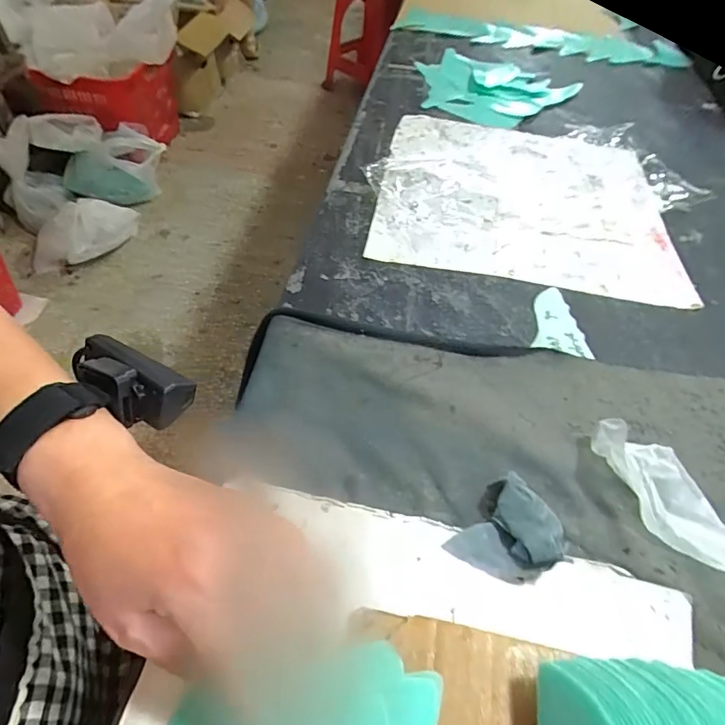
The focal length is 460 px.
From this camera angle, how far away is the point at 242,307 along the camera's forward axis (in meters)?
1.350

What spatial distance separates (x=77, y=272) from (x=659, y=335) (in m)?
1.483

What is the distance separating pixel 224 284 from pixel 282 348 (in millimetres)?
1102

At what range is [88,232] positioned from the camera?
1338 millimetres

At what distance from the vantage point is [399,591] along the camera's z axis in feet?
0.907

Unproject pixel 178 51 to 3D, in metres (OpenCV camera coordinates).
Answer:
(-0.721, -1.214, 1.788)

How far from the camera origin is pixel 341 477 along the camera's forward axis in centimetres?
32.1

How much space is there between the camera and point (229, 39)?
2.270 meters

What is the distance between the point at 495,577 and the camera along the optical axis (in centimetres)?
28.6

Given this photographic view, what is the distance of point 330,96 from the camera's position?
86.73 inches

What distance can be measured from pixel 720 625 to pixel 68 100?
201.4cm

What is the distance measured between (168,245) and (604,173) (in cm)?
133.7

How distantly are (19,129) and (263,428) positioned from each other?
1.638m

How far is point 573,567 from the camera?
0.957 feet

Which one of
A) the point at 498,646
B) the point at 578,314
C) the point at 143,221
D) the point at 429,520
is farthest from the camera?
the point at 143,221

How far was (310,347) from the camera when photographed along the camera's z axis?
382mm

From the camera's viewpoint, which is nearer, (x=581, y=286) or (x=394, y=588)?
(x=394, y=588)

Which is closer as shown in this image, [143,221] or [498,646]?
[498,646]

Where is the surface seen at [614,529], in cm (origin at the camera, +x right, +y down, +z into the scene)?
(17.0, 11.3, 30.9)

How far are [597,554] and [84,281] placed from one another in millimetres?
1509

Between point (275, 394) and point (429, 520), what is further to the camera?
point (275, 394)

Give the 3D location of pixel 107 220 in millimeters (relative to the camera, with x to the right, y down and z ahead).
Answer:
(-760, -422, 1361)

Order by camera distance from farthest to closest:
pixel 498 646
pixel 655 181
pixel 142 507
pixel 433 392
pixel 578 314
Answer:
pixel 655 181
pixel 578 314
pixel 433 392
pixel 498 646
pixel 142 507
